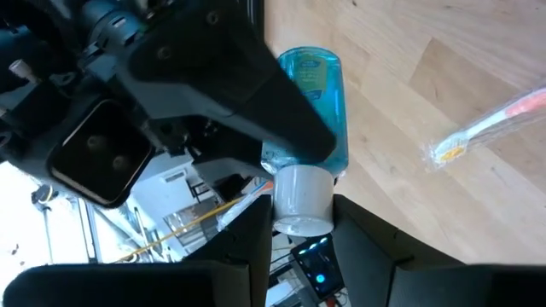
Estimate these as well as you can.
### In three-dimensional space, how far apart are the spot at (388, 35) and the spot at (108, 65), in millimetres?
About 232 millimetres.

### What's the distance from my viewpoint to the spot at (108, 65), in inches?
About 5.3 inches.

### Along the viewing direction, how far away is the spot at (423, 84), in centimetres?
About 24.2 centimetres.

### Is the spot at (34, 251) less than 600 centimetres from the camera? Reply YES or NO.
YES.

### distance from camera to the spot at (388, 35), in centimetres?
About 25.4 centimetres.

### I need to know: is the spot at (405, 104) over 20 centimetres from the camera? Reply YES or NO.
YES.

